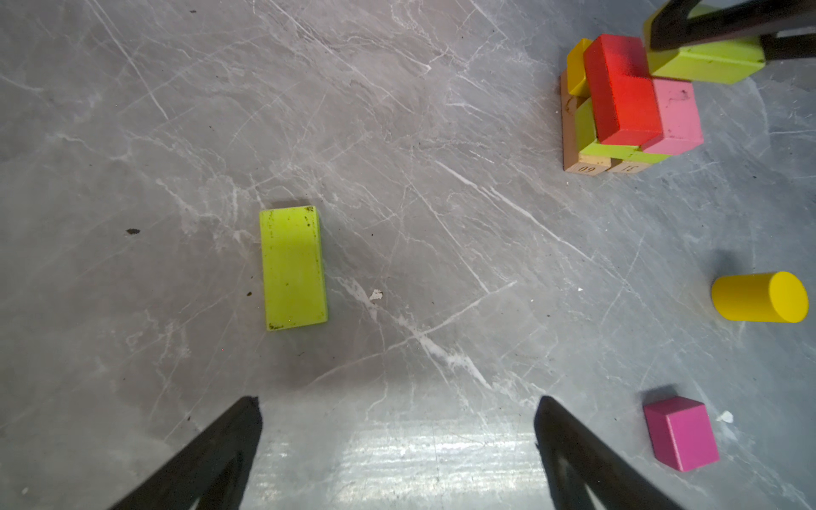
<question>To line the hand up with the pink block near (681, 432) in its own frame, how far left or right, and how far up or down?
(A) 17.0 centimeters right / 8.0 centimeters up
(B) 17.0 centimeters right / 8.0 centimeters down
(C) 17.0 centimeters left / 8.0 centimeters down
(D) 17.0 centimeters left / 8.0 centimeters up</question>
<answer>B</answer>
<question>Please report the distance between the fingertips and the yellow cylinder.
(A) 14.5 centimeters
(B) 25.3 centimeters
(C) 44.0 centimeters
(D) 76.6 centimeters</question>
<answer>B</answer>
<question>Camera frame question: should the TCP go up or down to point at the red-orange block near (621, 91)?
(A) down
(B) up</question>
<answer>B</answer>
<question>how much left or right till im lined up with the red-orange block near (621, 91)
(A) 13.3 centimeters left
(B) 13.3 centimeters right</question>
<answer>B</answer>
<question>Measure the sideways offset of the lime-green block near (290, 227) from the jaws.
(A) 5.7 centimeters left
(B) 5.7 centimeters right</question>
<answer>A</answer>
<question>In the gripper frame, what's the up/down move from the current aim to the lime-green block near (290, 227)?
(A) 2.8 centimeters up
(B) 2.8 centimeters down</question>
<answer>A</answer>
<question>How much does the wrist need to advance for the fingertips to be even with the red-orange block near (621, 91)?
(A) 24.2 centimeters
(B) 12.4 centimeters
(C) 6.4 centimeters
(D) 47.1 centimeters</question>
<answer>B</answer>
